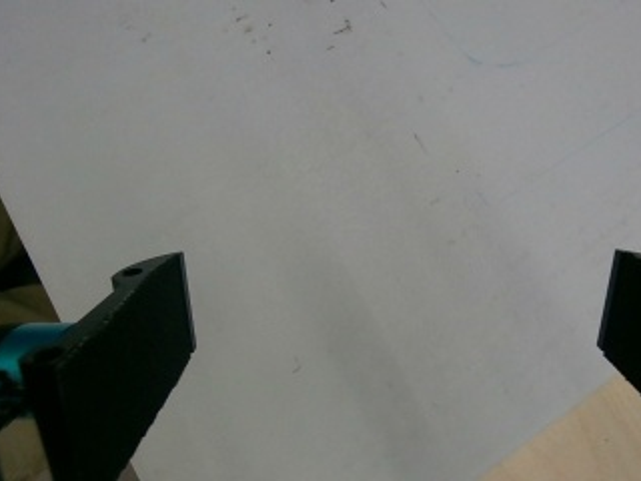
(1) Report the depth value at point (427, 261). (in centimetres) No need to be exact. Just the number.
Solution: 26
(2) Report the depth value at point (17, 267). (in centimetres) No need to be exact. Just the number.
Solution: 49
(3) Report the depth value at point (397, 307). (in centimetres) No need to be exact. Just the number.
Solution: 25
